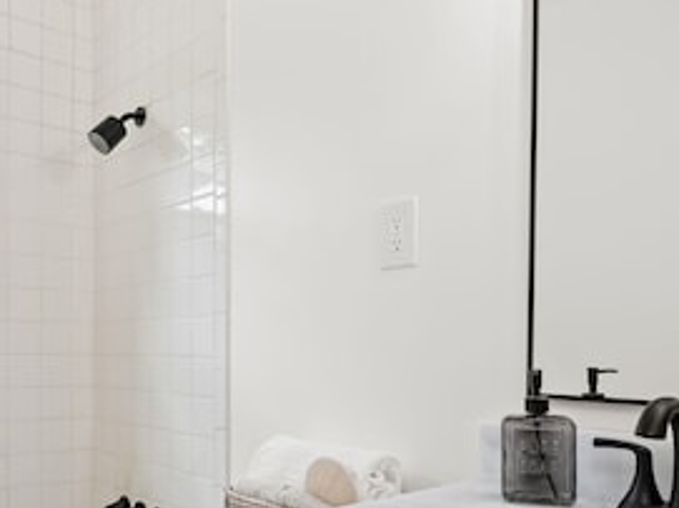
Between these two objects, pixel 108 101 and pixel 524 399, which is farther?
pixel 108 101

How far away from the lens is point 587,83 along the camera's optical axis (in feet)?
4.05

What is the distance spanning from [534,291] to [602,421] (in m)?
0.23

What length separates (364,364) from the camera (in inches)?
58.5

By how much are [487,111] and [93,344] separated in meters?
1.66

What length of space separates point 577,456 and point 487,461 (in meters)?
0.15

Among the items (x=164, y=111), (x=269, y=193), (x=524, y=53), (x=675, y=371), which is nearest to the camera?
(x=675, y=371)

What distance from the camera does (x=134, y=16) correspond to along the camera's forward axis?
235 centimetres

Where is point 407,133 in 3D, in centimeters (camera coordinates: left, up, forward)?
(-12, 23, 146)

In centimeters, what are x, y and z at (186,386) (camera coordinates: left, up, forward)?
(45, -39, 198)

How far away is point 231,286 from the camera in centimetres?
185

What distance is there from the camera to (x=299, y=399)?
63.9 inches

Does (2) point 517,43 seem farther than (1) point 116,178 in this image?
No

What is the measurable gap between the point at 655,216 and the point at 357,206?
0.58 m

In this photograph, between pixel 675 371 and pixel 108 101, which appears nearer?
pixel 675 371

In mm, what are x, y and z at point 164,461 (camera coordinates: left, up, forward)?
(540, -638, 2037)

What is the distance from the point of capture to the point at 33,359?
2253 mm

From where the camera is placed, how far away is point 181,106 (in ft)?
6.87

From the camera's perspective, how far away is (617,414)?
114 centimetres

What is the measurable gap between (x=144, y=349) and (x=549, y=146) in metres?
1.40

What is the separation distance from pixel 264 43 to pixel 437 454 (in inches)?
43.2

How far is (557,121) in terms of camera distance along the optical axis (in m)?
1.26

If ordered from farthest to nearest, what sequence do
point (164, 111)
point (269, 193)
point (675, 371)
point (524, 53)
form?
point (164, 111) → point (269, 193) → point (524, 53) → point (675, 371)
